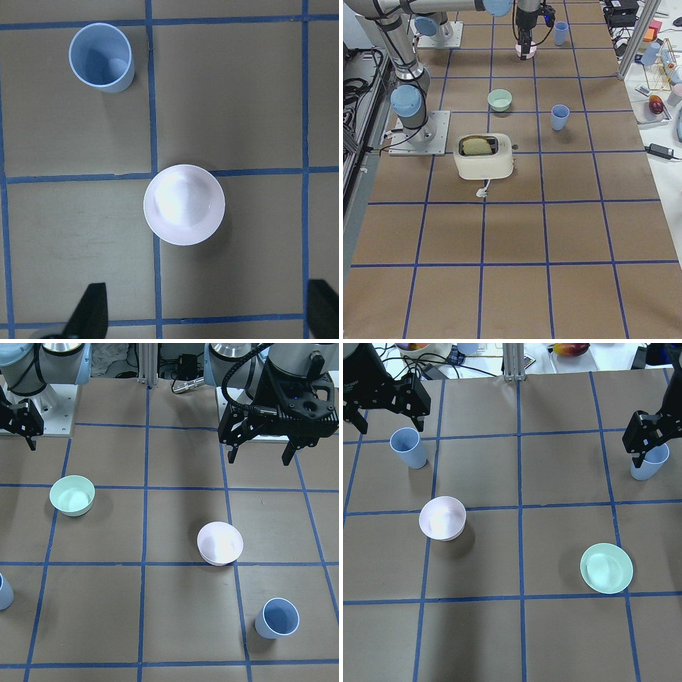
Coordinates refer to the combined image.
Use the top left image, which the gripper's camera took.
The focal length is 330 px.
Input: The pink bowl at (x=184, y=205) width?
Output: Roughly 121 mm.
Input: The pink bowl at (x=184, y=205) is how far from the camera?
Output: Roughly 517 mm.
